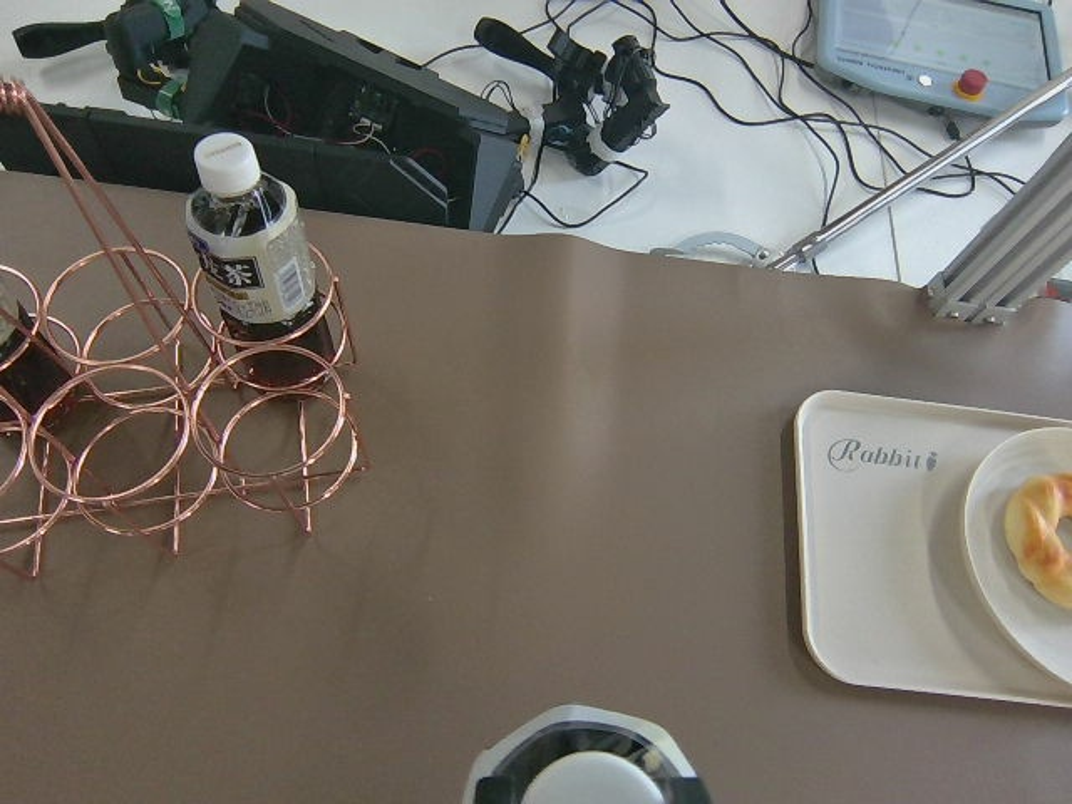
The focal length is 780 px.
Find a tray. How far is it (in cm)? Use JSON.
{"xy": [898, 618], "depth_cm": 54.7}
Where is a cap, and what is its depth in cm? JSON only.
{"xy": [225, 158], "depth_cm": 40.2}
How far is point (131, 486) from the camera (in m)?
0.55
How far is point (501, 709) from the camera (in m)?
0.50
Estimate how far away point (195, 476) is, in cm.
55.2
